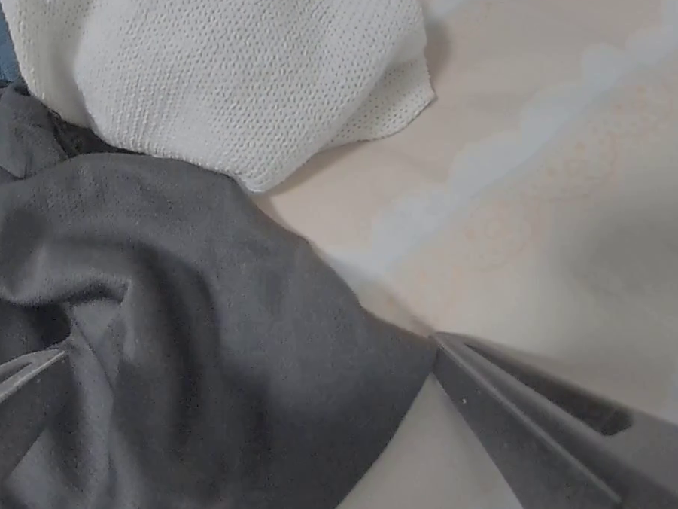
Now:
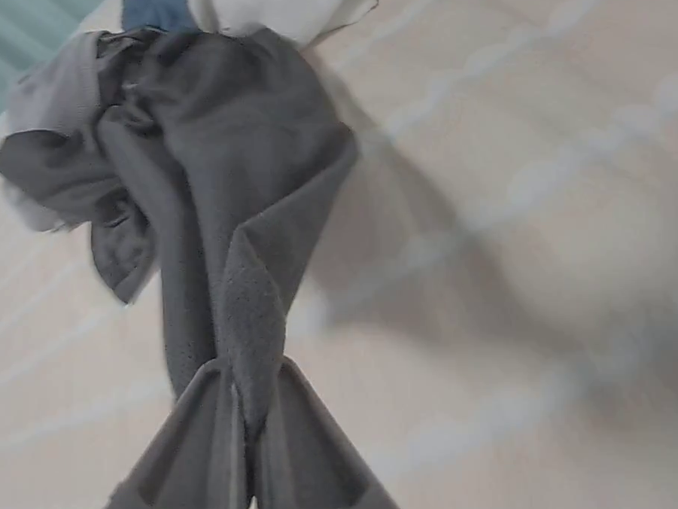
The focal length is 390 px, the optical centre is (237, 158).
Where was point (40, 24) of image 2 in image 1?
out of view
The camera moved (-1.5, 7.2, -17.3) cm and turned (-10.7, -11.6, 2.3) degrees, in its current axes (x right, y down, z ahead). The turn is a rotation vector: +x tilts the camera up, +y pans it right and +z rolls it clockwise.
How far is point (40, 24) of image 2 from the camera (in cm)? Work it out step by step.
In image 1: out of view, so can't triangulate
Depth ~ 154.3 cm
